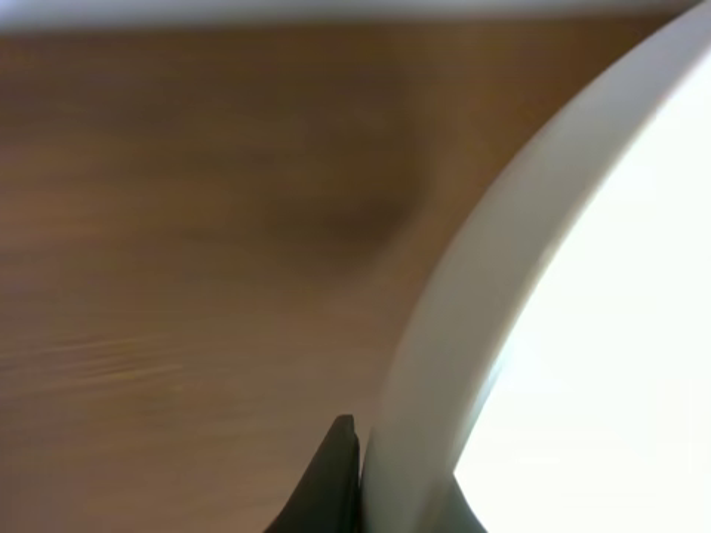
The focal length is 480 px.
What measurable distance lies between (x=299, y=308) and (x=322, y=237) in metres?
0.051

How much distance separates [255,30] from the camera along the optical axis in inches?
13.95

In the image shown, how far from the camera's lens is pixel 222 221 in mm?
330

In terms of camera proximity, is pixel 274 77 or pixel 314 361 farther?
pixel 274 77

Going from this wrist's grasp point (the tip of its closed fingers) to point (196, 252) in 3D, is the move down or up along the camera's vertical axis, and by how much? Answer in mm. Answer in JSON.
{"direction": "up", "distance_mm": 44}

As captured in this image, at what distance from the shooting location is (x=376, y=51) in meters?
0.363

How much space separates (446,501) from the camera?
6.1 cm

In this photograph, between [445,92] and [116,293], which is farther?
[445,92]

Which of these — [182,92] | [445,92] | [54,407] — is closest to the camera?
[54,407]

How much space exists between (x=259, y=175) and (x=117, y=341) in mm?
143

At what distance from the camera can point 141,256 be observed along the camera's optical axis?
320 millimetres

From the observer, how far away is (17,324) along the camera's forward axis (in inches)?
12.01

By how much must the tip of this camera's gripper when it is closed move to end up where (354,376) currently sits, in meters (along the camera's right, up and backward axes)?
(-0.003, -0.040, -0.229)

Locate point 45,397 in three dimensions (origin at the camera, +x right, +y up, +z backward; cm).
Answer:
(-19.2, -8.1, -30.1)

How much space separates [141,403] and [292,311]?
0.110 meters

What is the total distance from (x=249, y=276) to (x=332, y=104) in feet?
0.456

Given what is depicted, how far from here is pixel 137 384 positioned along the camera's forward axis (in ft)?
1.010

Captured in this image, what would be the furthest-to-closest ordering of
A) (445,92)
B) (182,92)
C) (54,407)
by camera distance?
1. (445,92)
2. (182,92)
3. (54,407)

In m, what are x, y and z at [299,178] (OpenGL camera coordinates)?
(-0.039, 0.062, -0.341)

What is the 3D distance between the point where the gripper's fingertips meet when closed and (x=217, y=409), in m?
0.241

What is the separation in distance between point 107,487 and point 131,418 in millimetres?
43

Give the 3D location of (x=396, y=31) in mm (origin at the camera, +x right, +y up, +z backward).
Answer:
(32, 181, -367)

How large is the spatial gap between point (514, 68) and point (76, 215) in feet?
1.107

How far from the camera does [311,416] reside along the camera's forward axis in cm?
31.7

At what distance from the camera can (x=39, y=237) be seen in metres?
0.315

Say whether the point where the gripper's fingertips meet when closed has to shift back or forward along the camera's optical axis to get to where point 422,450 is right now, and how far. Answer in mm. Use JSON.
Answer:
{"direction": "back", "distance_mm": 32}
